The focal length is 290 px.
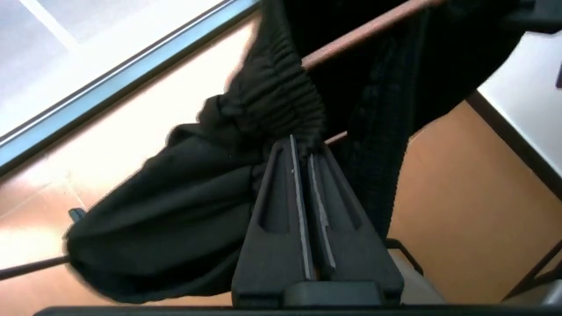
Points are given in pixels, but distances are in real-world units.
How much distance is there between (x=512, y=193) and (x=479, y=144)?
26.9cm

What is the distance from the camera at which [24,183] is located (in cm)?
106.9

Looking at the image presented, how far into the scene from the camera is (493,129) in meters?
1.40

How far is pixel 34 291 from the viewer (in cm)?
105.2

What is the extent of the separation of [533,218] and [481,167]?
0.32 metres

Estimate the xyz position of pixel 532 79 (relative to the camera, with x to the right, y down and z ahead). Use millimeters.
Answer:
(1038, -320, 1152)

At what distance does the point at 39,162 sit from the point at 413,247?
1556 mm

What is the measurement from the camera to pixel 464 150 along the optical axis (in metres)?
1.37

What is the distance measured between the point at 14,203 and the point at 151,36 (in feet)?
2.70

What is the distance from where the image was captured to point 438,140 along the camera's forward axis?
1.37 meters

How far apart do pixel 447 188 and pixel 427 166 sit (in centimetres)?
13.4

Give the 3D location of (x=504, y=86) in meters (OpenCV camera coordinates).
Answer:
(1.013, -0.320, 1.262)

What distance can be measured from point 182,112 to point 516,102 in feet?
4.80

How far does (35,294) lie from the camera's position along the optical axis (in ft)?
3.45

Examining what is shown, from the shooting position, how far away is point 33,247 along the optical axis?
105.4 centimetres

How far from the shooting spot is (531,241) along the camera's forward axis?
1279 millimetres

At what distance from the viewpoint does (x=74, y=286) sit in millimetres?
1063

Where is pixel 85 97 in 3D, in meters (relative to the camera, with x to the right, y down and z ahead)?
(-0.728, -0.226, 1.067)
